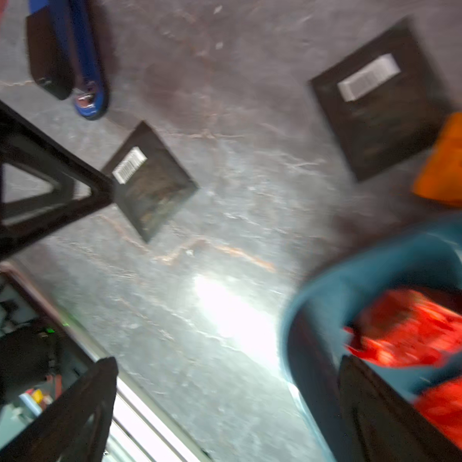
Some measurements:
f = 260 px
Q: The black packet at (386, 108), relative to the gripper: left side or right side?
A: Right.
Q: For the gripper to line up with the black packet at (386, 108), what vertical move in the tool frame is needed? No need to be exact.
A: 7 centimetres up.
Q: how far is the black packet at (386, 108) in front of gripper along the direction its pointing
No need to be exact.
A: 16 centimetres.
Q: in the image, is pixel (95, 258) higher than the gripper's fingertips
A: Yes.
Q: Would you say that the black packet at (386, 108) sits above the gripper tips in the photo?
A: Yes.
